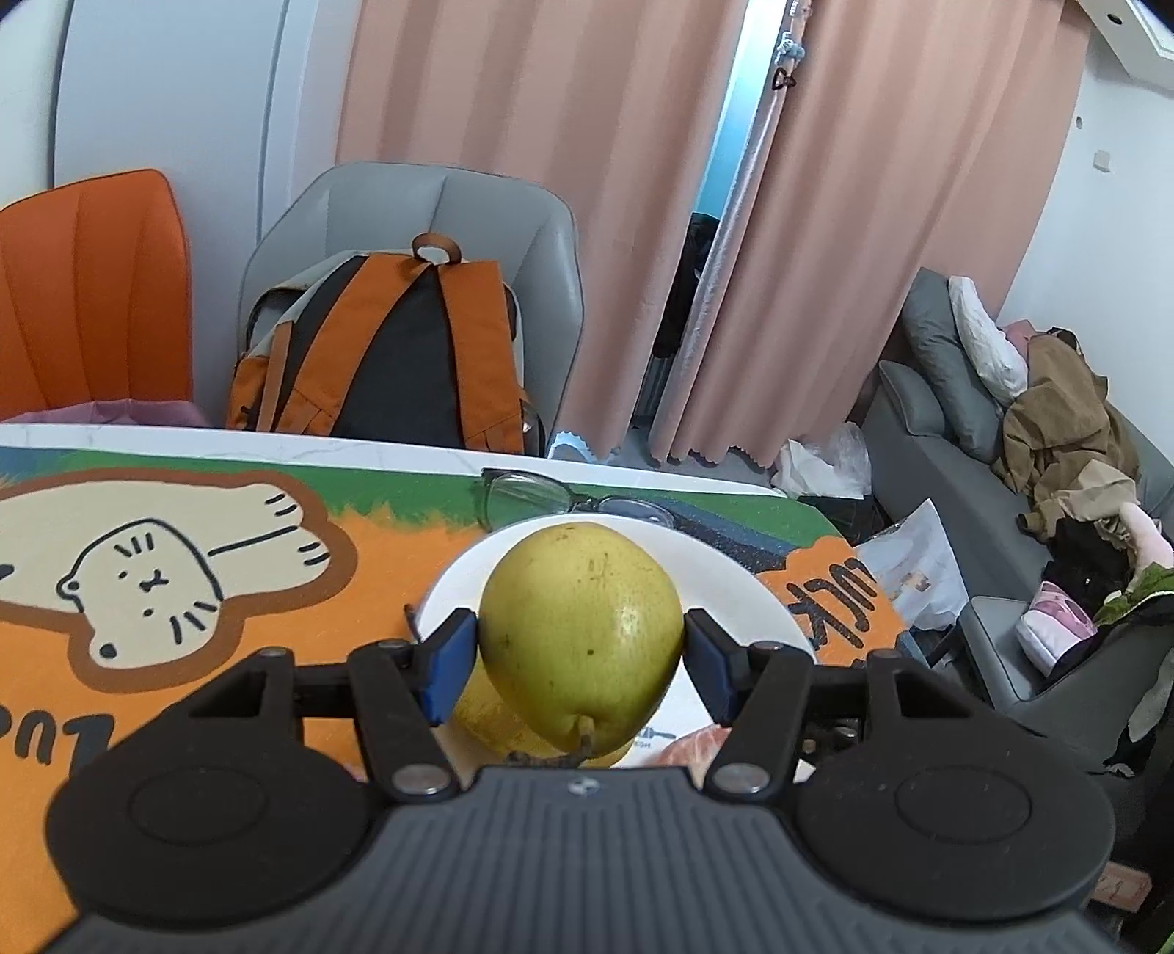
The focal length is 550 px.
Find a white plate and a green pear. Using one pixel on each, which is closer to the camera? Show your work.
White plate: pixel (711, 584), depth ≈ 31.0 cm
Green pear: pixel (580, 624), depth ≈ 12.1 cm
Compare the depths: 12.1 < 31.0
Closer to the camera: green pear
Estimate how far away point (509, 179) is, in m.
0.667
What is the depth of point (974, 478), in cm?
144.3
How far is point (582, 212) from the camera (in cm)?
127.4
